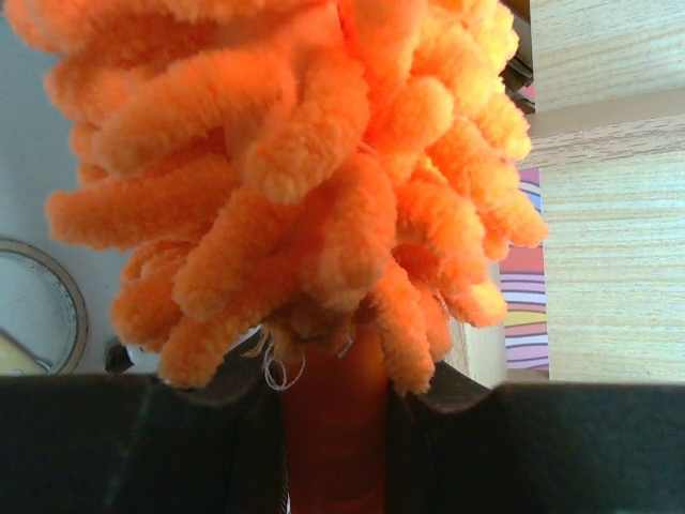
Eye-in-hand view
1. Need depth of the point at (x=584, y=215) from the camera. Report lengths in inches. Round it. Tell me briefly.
Along the camera's viewing axis, the point at (x=584, y=215) is 10 in out.
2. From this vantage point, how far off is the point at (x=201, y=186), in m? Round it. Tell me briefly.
The distance from the camera to the point at (x=201, y=186) is 0.07 m.
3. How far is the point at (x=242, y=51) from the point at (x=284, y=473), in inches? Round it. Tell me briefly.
The point at (x=242, y=51) and the point at (x=284, y=473) are 3 in apart.
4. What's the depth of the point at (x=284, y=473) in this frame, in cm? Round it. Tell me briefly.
In this image, the depth of the point at (x=284, y=473) is roughly 10 cm.
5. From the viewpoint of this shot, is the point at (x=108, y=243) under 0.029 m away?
No
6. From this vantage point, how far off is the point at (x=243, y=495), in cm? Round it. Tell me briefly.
Seen from the camera, the point at (x=243, y=495) lies at a depth of 6 cm.
